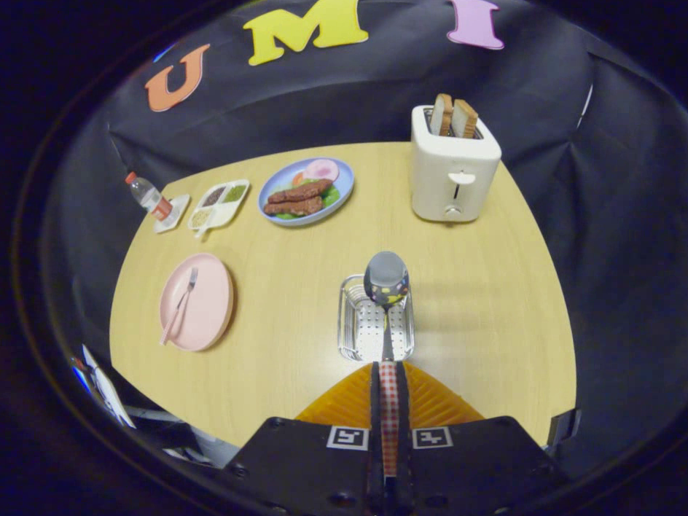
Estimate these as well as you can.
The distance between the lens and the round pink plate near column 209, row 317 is 37.7 centimetres.
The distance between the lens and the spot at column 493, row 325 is 28.4 centimetres.
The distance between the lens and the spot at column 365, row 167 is 50.7 centimetres.
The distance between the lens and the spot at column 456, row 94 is 44.5 centimetres.
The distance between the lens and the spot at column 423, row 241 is 38.0 centimetres.
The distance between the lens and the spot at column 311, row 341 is 33.2 centimetres.
